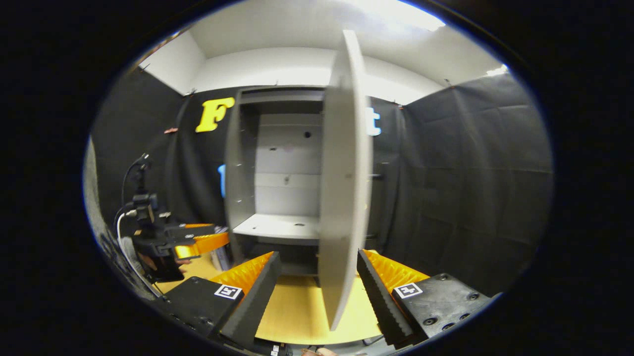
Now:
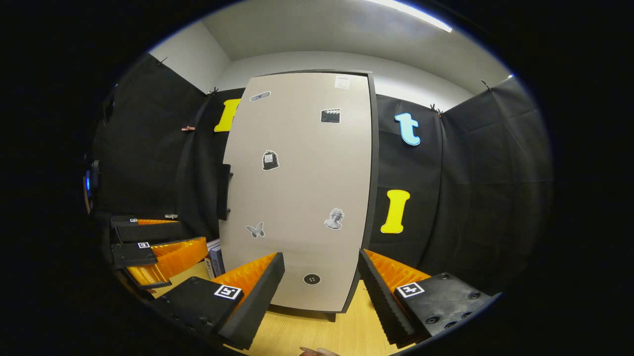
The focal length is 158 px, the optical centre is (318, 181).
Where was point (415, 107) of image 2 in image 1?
[377, 101]
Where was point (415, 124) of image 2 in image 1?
[376, 117]
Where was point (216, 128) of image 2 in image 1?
[197, 129]
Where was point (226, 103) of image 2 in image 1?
[205, 104]
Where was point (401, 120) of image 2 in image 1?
[363, 114]
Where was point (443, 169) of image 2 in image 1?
[401, 155]
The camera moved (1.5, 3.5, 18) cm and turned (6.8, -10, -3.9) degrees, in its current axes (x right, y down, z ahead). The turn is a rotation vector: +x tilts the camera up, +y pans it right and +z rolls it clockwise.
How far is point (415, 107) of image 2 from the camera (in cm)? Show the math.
Same point in image 1: (377, 101)
Lens distortion: too large to triangulate
Depth by eye ≈ 88.6 cm
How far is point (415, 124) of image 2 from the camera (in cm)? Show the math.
Same point in image 1: (376, 117)
Lens distortion: too large to triangulate
Depth by eye ≈ 86.5 cm
